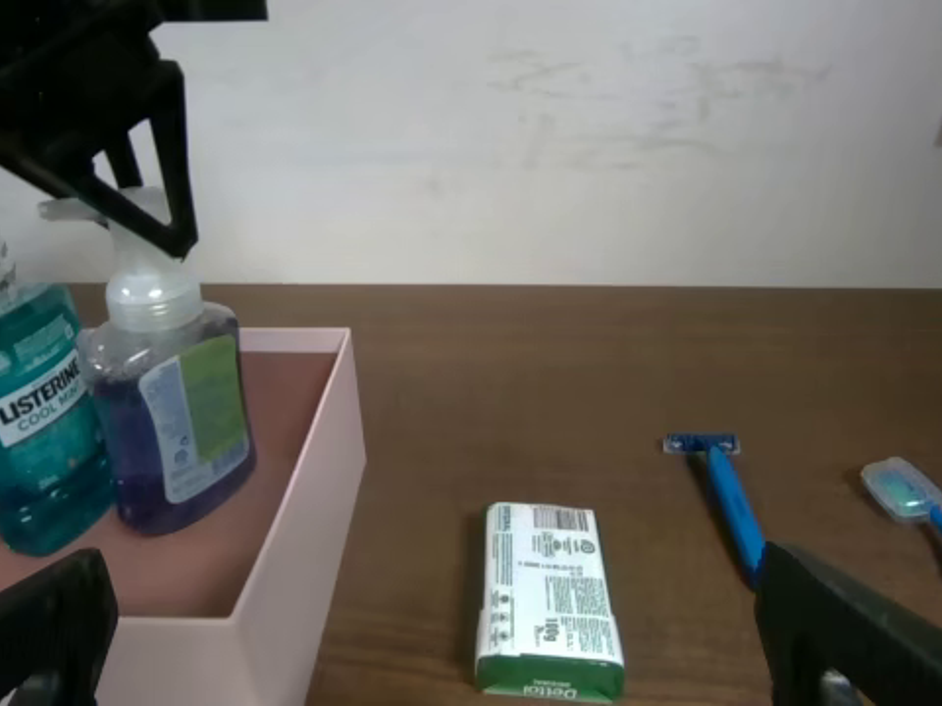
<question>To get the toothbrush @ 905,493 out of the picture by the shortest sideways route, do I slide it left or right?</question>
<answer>Right.</answer>
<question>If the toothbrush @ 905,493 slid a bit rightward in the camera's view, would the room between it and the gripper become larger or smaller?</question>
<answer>Larger.</answer>
